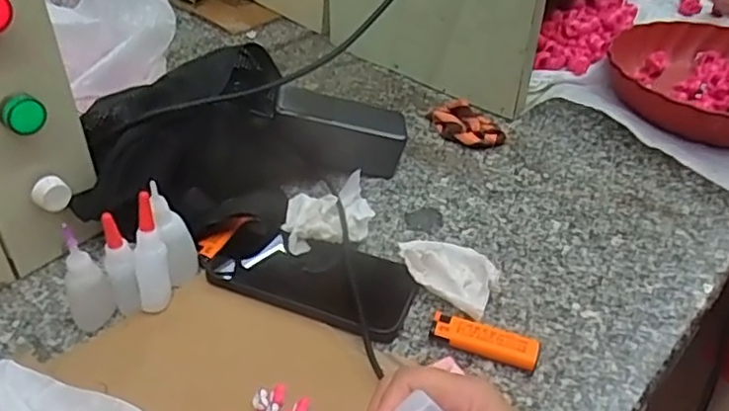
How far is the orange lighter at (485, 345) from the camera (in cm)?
48.5
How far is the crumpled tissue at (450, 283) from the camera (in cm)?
53.7
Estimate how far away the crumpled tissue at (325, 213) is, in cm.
58.4
